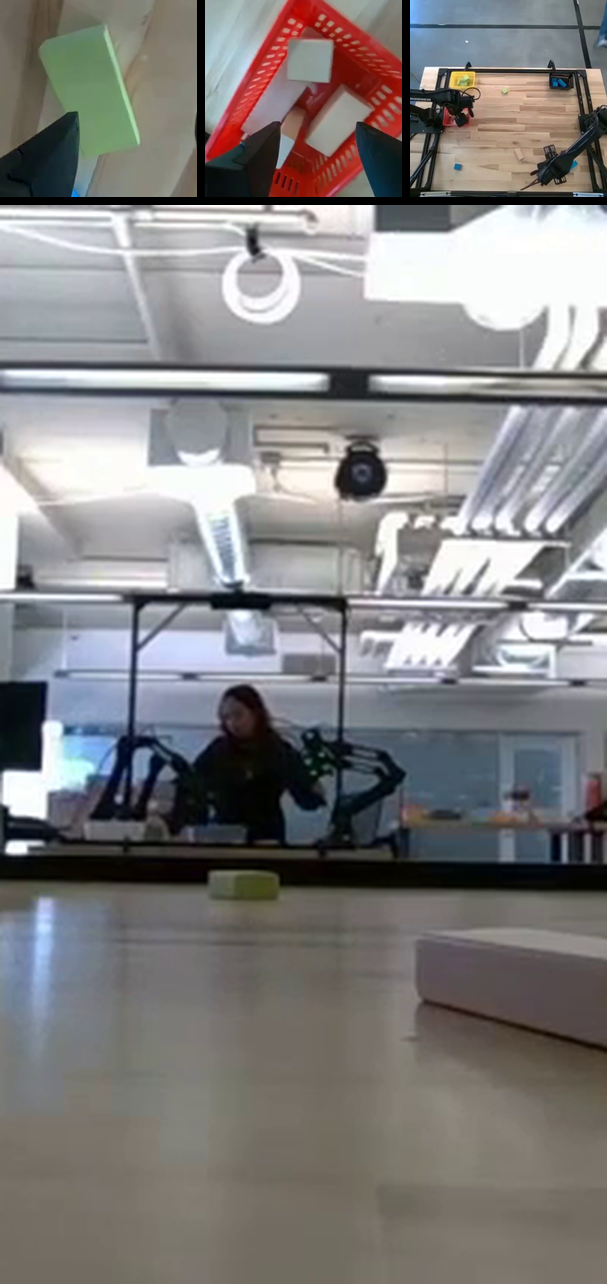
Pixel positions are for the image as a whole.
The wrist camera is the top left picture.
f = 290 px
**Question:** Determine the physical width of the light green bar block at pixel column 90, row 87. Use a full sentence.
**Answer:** A grasp on the light green bar block at pixel column 90, row 87 requires a jaw opening of about 2.9 cm.

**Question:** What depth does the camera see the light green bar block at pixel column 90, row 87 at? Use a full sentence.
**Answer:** Along the camera's viewing axis, the light green bar block at pixel column 90, row 87 is 12.4 cm out.

